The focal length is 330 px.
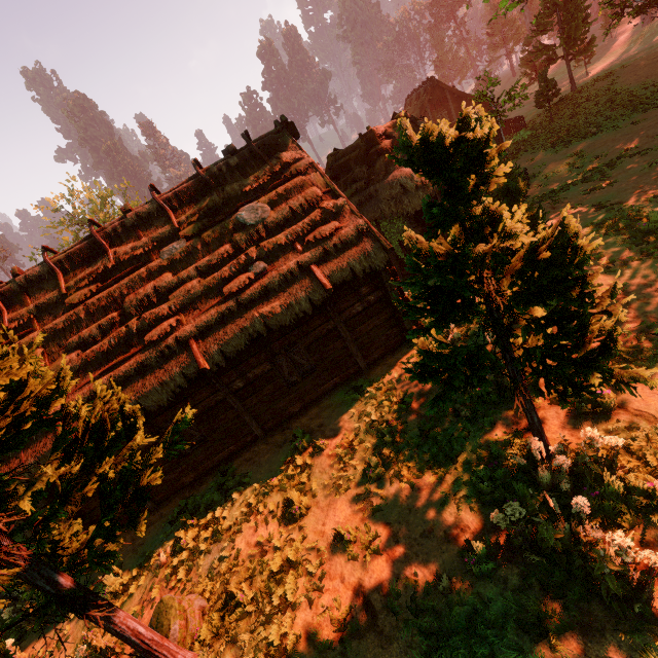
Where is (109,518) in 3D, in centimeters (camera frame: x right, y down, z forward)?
(-298, 257, 446)

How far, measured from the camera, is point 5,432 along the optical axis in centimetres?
435

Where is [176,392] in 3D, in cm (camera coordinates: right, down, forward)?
(-424, 176, 914)

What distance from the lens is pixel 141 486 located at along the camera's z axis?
449cm

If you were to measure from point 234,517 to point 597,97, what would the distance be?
34.6 meters

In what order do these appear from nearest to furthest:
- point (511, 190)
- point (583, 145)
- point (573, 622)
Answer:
point (573, 622) → point (511, 190) → point (583, 145)

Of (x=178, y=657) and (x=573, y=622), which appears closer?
(x=573, y=622)

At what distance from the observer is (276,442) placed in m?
10.2

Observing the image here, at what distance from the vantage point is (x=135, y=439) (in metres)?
4.10

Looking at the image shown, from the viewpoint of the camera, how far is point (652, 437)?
221 inches

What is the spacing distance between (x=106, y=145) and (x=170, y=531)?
94.3 metres

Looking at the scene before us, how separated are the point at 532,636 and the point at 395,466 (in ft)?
12.0

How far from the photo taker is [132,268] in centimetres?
1034

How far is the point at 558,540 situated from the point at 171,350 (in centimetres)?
944

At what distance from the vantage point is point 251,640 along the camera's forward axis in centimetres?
557

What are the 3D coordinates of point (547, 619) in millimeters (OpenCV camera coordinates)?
(2944, 3914, 4434)

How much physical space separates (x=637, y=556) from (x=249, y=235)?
33.8ft

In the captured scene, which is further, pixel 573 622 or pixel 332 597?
pixel 332 597

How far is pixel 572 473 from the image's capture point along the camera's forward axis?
18.3 ft

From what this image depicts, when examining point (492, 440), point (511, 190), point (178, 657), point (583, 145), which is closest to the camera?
point (178, 657)

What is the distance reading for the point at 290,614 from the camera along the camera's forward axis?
572 centimetres

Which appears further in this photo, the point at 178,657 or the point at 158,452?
the point at 178,657

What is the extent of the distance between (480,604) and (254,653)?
369cm
